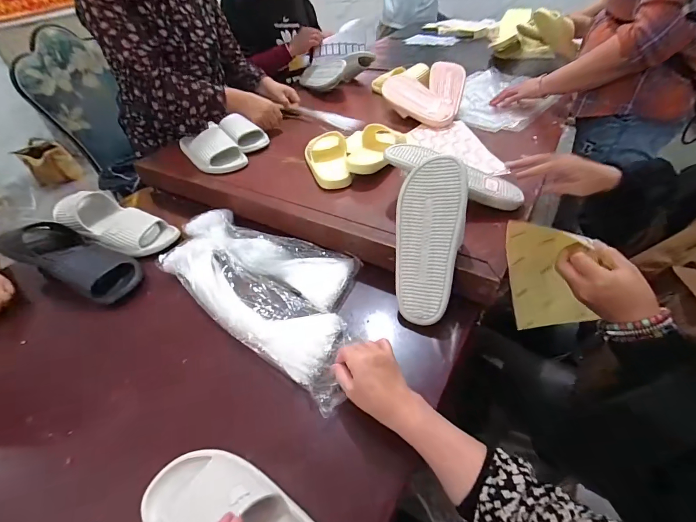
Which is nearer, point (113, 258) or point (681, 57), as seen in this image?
point (113, 258)

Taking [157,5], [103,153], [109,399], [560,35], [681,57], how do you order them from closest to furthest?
[109,399] → [681,57] → [157,5] → [560,35] → [103,153]

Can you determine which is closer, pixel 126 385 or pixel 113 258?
pixel 126 385

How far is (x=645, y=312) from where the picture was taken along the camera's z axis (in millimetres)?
396

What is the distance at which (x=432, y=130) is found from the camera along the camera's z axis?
0.956m

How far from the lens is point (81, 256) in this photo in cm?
72.9

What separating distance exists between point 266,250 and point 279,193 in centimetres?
17.5

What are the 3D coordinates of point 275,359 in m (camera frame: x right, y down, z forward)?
(-0.113, 0.153, 0.531)

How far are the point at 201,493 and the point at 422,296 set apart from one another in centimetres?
39.7

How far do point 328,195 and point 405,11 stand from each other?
86.79 inches

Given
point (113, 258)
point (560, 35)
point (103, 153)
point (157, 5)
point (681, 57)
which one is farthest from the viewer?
point (103, 153)

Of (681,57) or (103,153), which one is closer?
(681,57)

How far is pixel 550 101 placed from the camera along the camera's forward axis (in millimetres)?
1022

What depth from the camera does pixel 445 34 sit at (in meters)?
1.732

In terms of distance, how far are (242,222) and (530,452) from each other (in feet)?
2.684

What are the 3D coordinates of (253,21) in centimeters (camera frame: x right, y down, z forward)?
(-35.1, -89.3, 127.1)

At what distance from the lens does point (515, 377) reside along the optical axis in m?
0.751

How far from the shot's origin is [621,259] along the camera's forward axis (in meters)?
0.419

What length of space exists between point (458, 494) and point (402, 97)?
3.213ft

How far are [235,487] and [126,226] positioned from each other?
66.4 centimetres

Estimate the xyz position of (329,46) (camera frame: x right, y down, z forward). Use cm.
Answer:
(-6.8, -81.0, 128.8)

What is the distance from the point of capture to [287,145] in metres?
0.957

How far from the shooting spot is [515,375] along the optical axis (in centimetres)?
75.2
